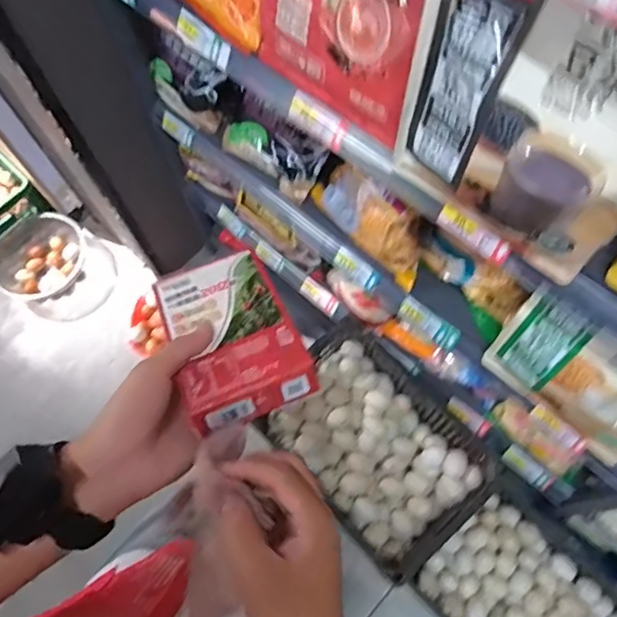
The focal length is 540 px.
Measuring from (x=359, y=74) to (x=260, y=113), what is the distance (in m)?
0.42

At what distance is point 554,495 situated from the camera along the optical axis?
106.9cm

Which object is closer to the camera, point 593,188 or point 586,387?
point 593,188

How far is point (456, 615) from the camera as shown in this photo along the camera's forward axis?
1152mm

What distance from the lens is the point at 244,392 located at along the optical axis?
39.6 centimetres

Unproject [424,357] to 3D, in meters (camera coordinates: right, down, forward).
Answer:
(0.244, 0.103, 1.139)

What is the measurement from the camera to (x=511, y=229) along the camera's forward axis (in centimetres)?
59.4

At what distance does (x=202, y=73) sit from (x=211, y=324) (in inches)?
29.88

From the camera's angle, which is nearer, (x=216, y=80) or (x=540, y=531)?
(x=216, y=80)

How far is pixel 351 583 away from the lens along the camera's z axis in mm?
1399

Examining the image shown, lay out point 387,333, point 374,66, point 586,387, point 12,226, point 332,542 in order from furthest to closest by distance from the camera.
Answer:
1. point 12,226
2. point 387,333
3. point 586,387
4. point 374,66
5. point 332,542

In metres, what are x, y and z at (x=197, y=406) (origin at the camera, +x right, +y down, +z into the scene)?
(-0.080, 0.071, 0.392)

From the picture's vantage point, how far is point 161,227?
5.752 feet

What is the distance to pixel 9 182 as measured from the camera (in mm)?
1708

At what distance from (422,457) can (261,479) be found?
2.829 ft

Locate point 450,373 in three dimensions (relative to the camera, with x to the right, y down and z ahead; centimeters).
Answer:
(29.0, 13.4, 111.1)

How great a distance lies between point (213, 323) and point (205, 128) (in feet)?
2.54

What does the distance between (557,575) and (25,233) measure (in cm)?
170.2

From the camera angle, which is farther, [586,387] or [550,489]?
[550,489]

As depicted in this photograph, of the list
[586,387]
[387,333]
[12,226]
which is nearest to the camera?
[586,387]

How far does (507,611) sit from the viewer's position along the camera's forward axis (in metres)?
1.14

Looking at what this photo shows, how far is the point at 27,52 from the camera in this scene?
52.61 inches

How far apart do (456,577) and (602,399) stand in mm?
647
